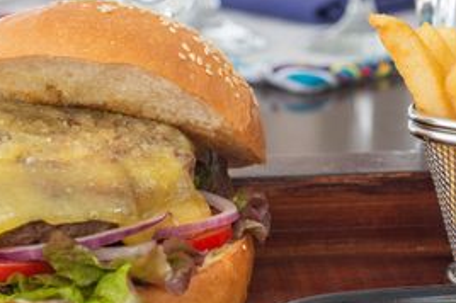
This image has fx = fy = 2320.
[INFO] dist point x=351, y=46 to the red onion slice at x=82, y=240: 39.7 cm
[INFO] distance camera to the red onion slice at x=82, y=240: 66.5 cm
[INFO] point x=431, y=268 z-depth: 76.3 cm
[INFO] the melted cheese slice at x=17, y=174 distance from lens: 67.4 cm
